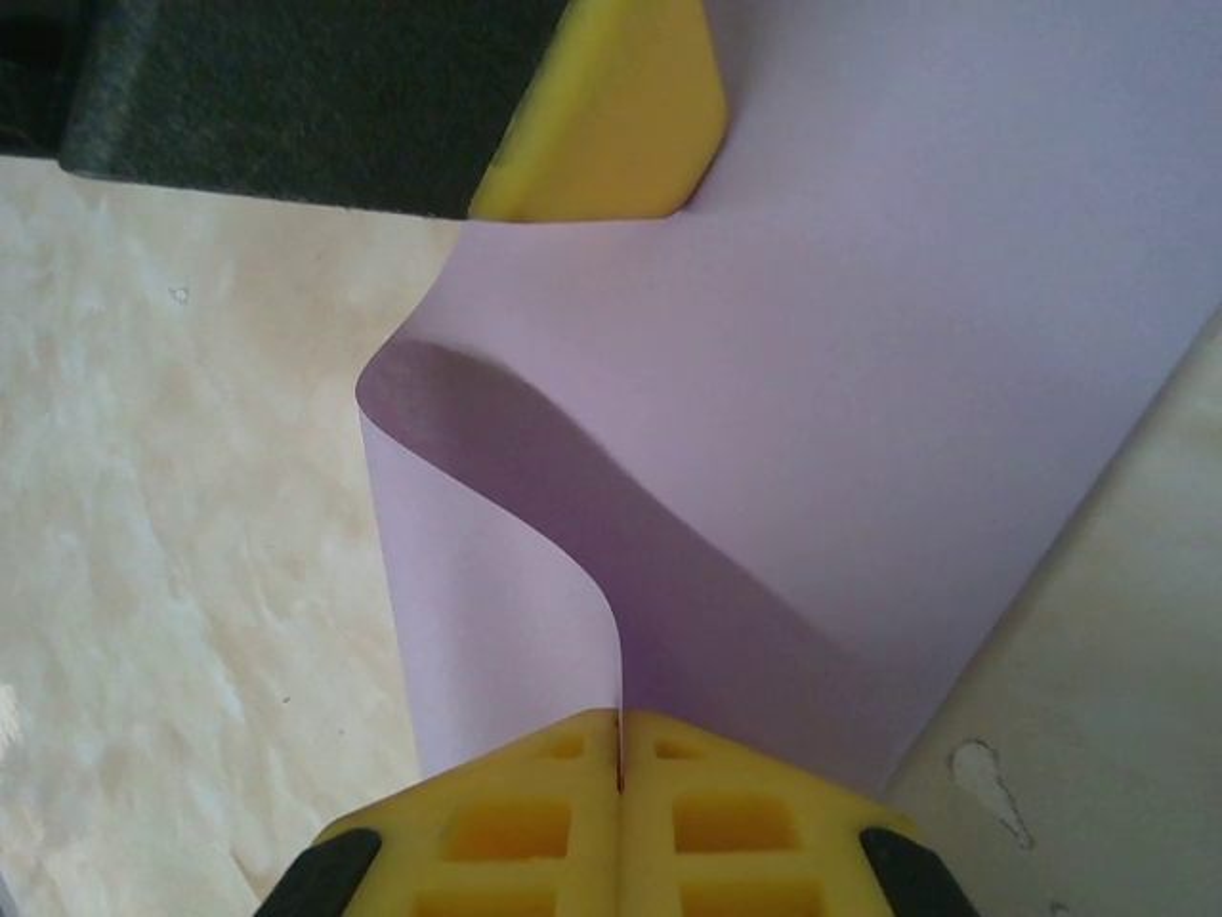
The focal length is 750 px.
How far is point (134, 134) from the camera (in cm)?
6.2
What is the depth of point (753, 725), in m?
0.10
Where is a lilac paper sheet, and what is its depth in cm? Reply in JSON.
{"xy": [791, 421], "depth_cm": 9.6}
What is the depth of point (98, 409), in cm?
18.8
